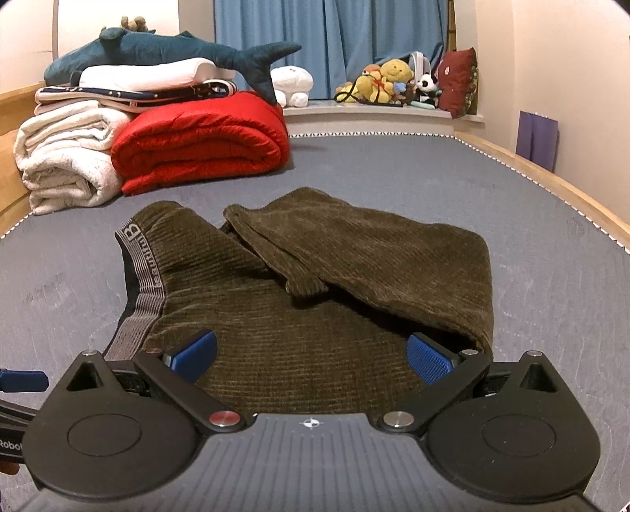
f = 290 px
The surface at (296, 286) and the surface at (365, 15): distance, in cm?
I get 192.6 cm.
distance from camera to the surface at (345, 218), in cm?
46.0 cm, roughly.
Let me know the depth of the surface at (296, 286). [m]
Estimated at 0.348 m.
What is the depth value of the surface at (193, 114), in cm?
Close to 69.4 cm.
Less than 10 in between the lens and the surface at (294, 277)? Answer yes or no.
No
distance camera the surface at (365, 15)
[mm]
Roughly 1353 mm from the viewpoint.
